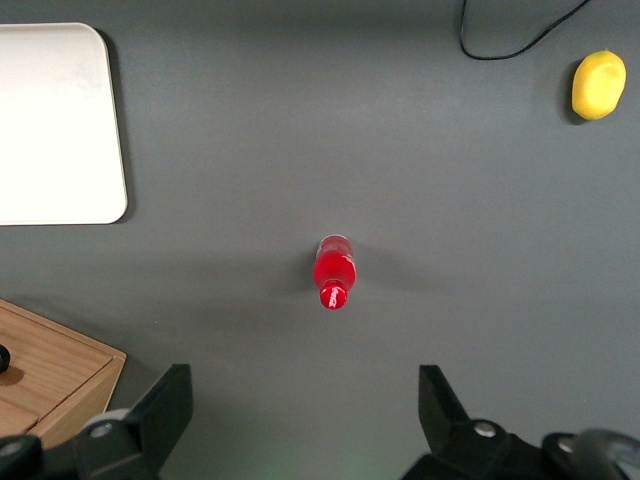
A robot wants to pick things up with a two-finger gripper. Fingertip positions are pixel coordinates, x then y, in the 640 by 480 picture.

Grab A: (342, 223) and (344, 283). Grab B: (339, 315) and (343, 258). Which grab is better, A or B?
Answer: B

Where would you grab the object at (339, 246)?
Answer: [[311, 267], [341, 313]]

